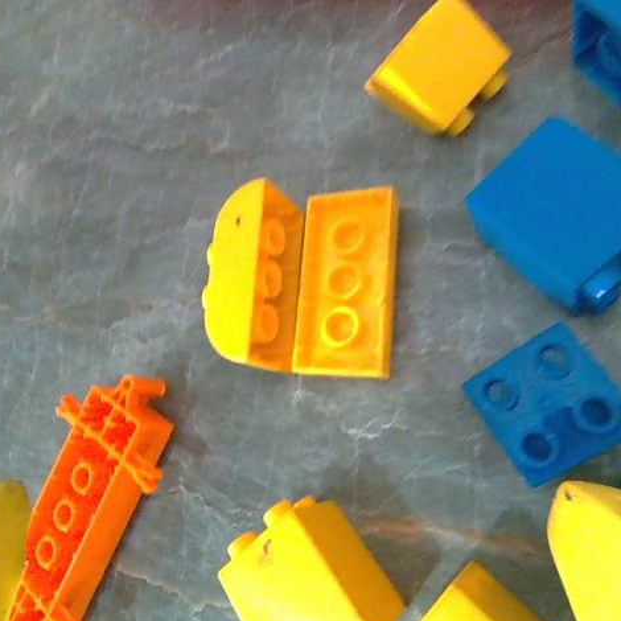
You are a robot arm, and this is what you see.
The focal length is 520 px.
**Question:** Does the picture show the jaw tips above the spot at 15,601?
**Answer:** yes

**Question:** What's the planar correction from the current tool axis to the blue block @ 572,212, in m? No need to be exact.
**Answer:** 0.07 to the right, 0.04 up

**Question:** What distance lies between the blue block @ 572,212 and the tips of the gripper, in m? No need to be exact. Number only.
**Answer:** 0.10

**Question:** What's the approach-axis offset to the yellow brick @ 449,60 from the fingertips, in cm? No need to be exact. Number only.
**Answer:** 12

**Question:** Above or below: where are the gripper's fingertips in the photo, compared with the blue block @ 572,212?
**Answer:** below

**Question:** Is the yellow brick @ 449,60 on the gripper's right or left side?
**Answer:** right

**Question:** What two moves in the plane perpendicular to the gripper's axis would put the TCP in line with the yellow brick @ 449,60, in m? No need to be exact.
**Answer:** 0.05 to the right, 0.07 up

